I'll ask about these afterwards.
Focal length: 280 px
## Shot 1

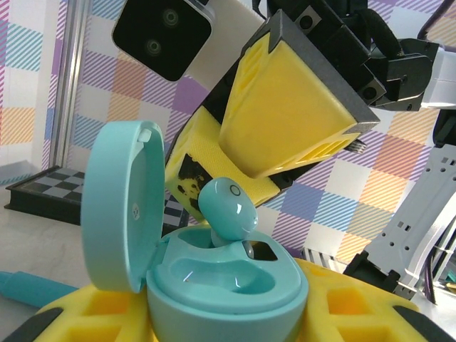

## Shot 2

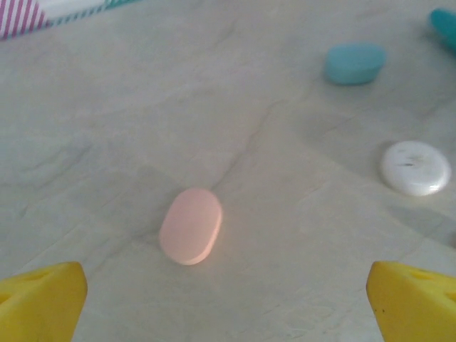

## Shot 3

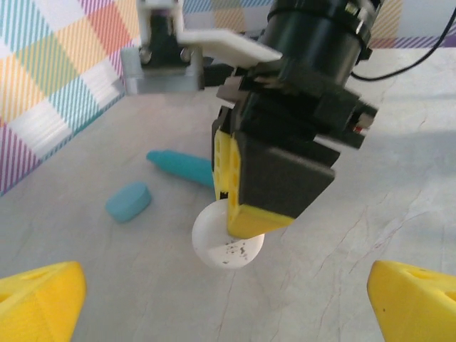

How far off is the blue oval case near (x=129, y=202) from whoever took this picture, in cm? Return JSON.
{"result_cm": 36.1}
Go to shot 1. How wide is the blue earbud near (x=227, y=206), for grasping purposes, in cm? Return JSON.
{"result_cm": 1.5}
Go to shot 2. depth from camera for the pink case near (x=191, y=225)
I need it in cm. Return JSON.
{"result_cm": 21.2}
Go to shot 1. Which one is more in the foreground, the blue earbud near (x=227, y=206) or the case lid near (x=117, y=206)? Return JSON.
{"result": "case lid"}
